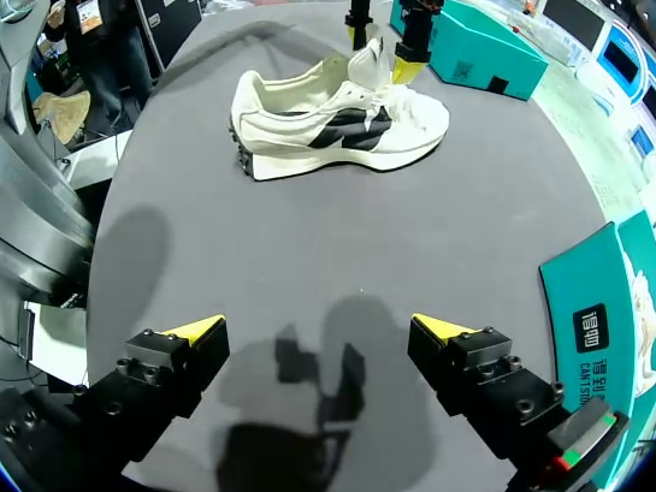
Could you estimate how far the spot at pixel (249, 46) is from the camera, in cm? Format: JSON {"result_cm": 44.1}
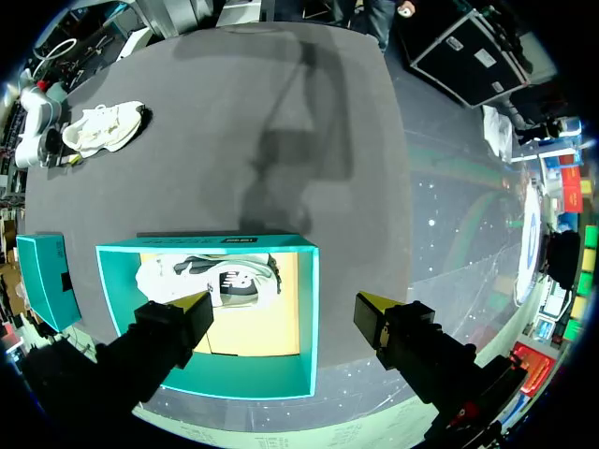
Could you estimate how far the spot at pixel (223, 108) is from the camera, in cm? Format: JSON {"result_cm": 35.8}
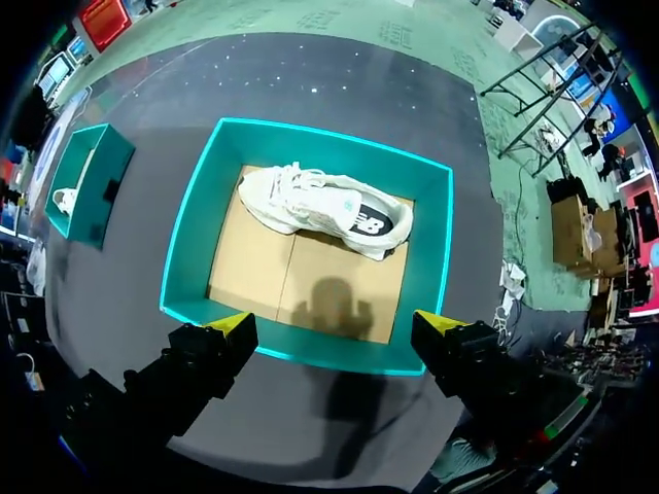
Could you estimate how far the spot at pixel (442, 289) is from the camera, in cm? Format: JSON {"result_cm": 25.5}
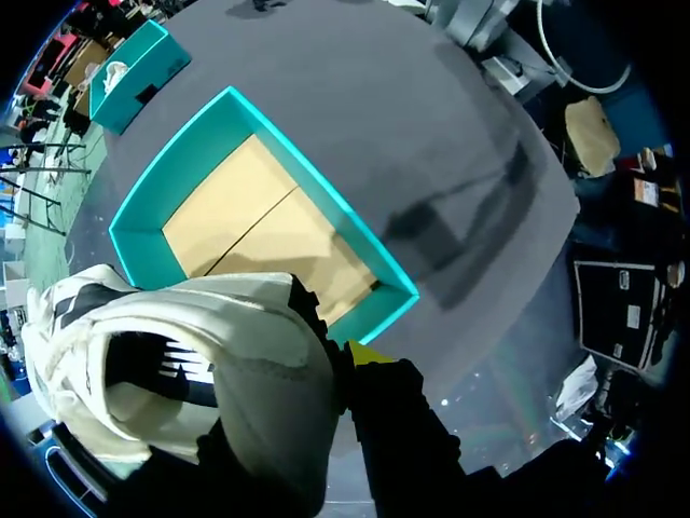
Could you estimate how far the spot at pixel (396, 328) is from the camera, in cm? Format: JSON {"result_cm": 38.0}
